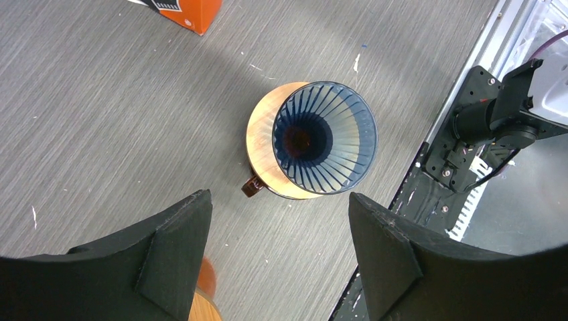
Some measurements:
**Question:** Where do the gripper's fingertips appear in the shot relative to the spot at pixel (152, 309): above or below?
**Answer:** above

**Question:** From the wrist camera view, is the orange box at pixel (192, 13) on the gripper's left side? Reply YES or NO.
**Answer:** YES

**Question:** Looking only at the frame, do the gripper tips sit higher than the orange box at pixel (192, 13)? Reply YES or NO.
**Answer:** NO

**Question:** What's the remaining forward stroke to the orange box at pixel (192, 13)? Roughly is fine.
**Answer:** 26cm

